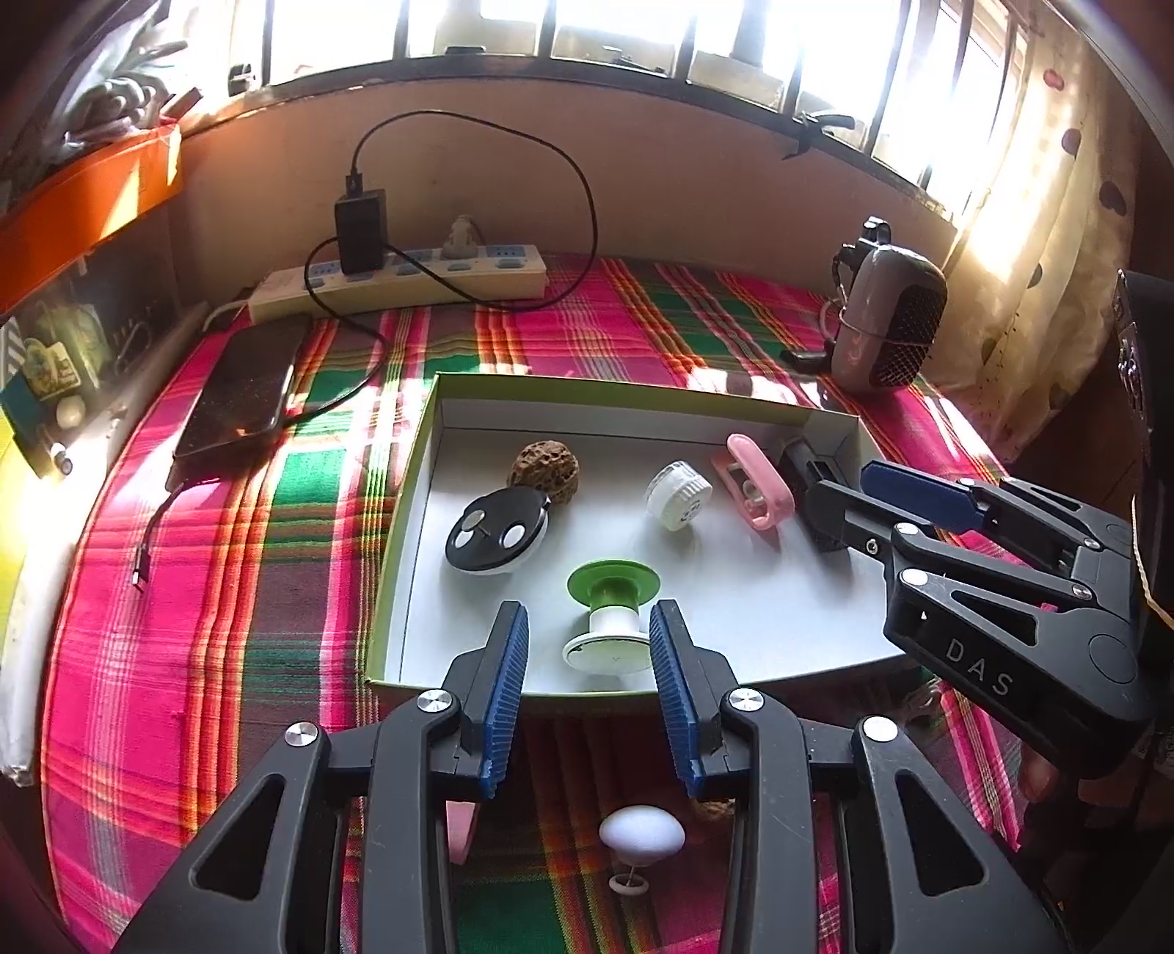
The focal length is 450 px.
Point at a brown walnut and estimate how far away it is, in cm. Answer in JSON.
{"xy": [545, 468], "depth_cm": 18.1}
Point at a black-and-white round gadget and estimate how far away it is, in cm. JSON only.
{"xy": [500, 533], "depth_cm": 16.2}
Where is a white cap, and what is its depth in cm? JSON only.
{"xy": [679, 496], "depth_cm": 18.6}
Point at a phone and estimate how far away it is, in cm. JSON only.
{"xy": [246, 393], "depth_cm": 21.2}
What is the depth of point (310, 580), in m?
0.162
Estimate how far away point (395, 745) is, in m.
0.064
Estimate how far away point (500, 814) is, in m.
0.119
